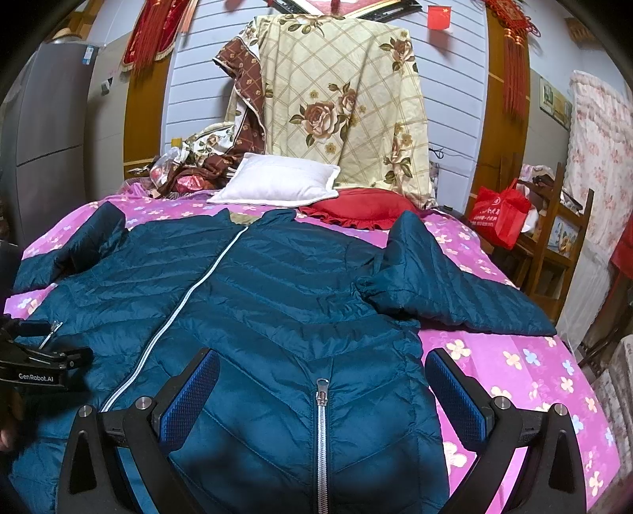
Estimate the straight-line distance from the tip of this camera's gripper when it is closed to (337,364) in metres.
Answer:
0.10

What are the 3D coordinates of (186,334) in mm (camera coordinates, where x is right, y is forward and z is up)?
(-134, 218, -55)

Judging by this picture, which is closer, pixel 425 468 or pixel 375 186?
pixel 425 468

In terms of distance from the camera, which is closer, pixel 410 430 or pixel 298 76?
pixel 410 430

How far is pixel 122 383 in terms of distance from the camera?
0.498ft

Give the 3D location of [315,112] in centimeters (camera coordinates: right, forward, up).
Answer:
(-1.5, 85.4, 71.1)

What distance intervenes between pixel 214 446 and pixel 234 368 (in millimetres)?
75

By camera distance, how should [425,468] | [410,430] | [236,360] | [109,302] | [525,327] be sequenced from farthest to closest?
[525,327] → [109,302] → [236,360] → [410,430] → [425,468]

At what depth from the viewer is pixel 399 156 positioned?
0.82m

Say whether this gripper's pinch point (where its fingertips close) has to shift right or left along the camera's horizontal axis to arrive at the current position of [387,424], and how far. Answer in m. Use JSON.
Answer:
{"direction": "right", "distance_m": 0.052}

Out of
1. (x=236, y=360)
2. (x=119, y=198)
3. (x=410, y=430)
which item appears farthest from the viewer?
(x=119, y=198)

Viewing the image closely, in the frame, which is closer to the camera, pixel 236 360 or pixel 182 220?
pixel 236 360

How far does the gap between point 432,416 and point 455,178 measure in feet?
4.21

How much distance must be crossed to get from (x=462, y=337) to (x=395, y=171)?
74.1 centimetres

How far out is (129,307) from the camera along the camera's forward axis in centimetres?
22.5

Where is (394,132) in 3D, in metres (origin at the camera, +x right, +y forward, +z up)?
(0.306, 0.825, 0.601)

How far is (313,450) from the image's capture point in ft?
0.48

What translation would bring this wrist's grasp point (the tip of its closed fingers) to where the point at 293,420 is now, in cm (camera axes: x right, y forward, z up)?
(-2.1, 3.4, -7.0)

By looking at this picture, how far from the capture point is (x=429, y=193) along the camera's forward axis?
2.743 feet

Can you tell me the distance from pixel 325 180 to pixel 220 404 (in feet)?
2.75

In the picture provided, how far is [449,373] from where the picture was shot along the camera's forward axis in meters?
0.08

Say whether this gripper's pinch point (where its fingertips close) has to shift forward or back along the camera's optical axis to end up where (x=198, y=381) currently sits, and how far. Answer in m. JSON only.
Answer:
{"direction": "back", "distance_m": 0.045}

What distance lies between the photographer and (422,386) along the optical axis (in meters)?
0.19

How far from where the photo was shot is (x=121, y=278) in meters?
0.28

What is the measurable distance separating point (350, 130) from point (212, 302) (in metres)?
0.96

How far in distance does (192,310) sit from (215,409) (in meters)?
0.13

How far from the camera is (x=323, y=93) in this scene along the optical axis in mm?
811
